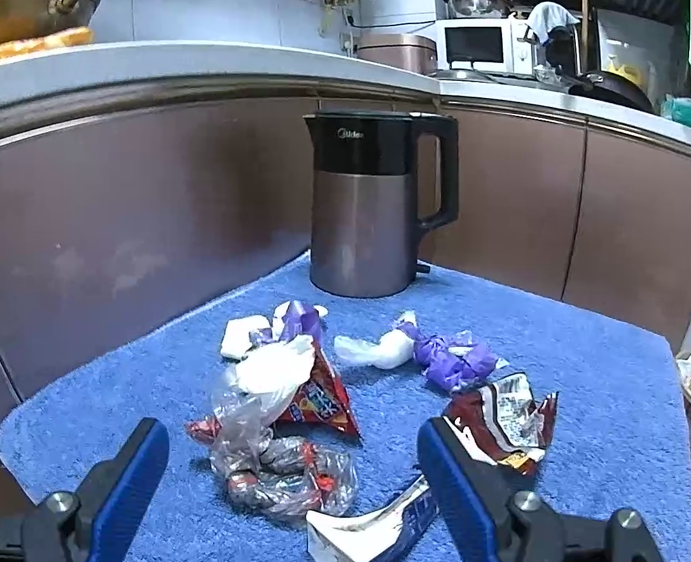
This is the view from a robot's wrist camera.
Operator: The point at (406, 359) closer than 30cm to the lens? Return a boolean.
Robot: false
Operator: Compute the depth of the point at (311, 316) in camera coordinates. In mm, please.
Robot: The depth is 325mm.
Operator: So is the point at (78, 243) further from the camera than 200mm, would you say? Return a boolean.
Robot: true
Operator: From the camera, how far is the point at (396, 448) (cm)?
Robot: The camera is 28.6cm from the point at (396, 448).
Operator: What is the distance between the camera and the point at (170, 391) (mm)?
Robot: The point at (170, 391) sits about 335mm away.
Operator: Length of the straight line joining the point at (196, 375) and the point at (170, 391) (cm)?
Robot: It's about 3.4cm.
